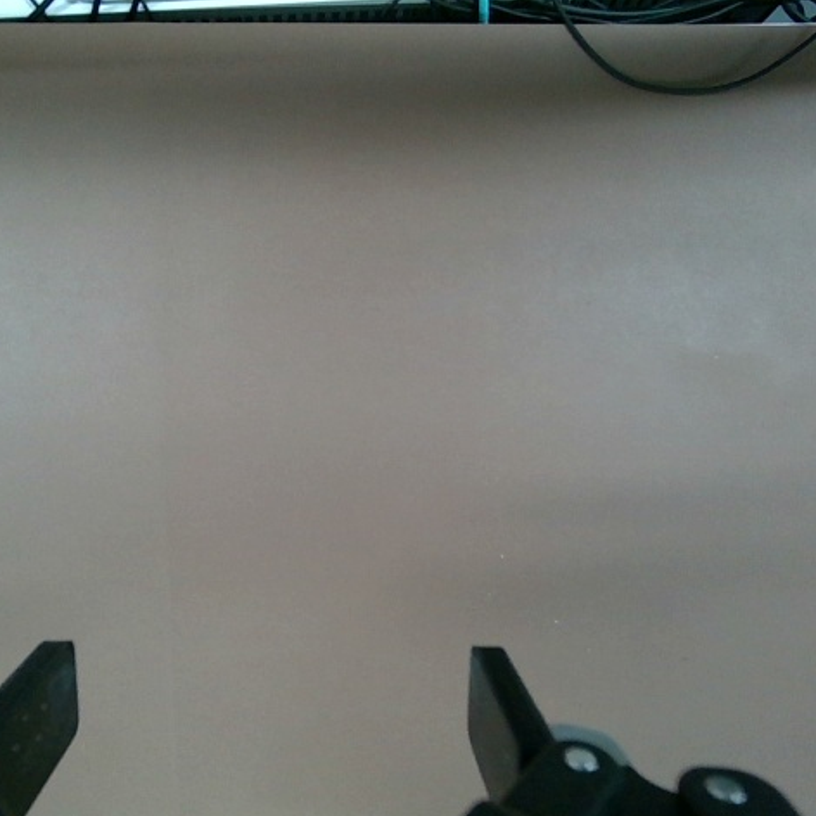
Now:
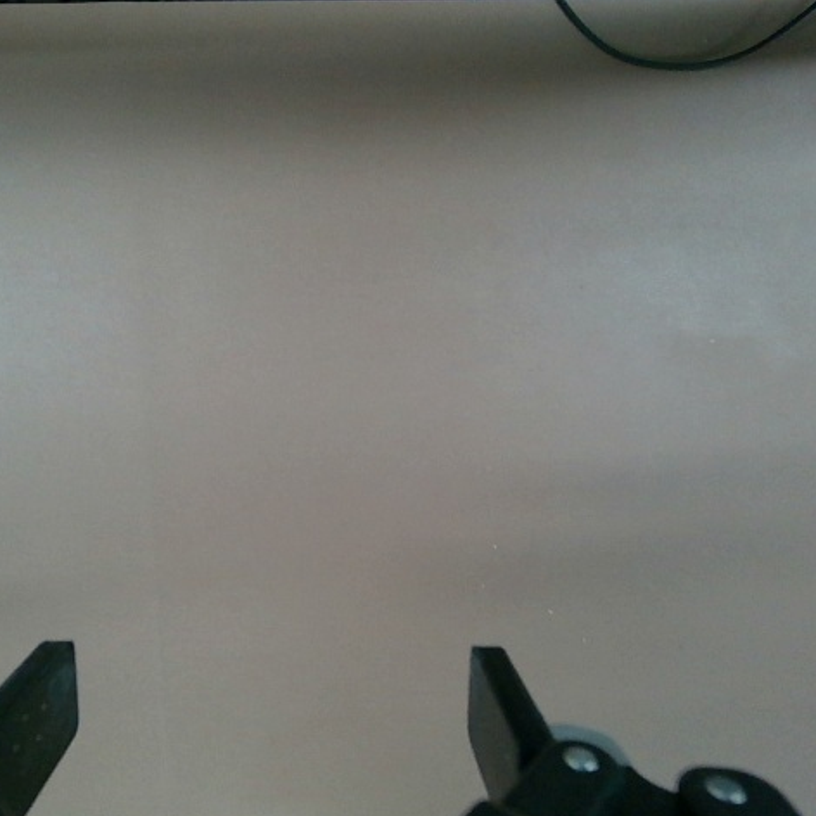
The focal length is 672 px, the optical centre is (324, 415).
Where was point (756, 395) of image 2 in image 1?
[759, 411]
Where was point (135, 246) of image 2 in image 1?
[155, 257]
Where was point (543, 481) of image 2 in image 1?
[550, 492]
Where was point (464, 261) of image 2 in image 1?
[474, 277]
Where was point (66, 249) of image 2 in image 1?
[87, 259]
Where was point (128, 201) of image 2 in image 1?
[149, 213]
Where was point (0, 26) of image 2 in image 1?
[29, 44]
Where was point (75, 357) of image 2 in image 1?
[93, 364]
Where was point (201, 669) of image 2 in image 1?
[211, 673]
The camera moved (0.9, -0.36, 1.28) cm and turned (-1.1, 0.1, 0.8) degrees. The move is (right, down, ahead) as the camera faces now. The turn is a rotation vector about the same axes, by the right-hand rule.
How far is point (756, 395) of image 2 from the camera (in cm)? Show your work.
In image 1: (759, 411)
Lens distortion: small
Corrected for the turn = (759, 411) rotated by (1.1, -0.1, -0.8) degrees = (757, 392)
Shift in y = 392 − 395 = -3 px, too small to triangulate
Depth ≈ 58.6 cm
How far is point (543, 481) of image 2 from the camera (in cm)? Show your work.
In image 1: (550, 492)
Lens distortion: small
Corrected for the turn = (550, 492) rotated by (1.1, -0.1, -0.8) degrees = (549, 476)
Shift in x = 549 − 543 = 6 px, too small to triangulate
Depth ≈ 58.5 cm
